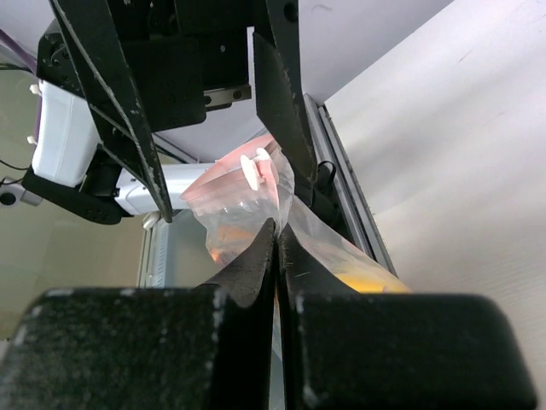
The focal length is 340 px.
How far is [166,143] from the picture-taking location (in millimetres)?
804

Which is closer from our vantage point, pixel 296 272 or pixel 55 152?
pixel 296 272

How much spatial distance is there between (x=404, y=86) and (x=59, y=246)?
1.103 metres

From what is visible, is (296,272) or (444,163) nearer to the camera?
(296,272)

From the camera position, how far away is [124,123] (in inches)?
5.87

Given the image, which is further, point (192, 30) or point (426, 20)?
point (426, 20)

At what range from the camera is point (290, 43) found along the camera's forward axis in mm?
156

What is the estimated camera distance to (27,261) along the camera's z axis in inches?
40.40

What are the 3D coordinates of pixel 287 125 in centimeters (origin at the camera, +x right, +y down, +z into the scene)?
(0.6, -4.4, 17.8)

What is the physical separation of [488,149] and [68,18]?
1.385 ft

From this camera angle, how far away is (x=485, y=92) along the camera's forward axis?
1.401ft

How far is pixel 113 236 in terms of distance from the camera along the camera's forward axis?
3.500ft

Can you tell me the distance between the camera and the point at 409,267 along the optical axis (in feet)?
1.289

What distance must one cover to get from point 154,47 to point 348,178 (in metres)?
0.396

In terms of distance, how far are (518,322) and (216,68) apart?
1.073ft

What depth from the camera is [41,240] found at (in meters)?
1.038

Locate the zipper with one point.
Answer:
[252,172]

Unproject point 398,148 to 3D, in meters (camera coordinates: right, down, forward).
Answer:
(0.178, -0.086, 0.485)
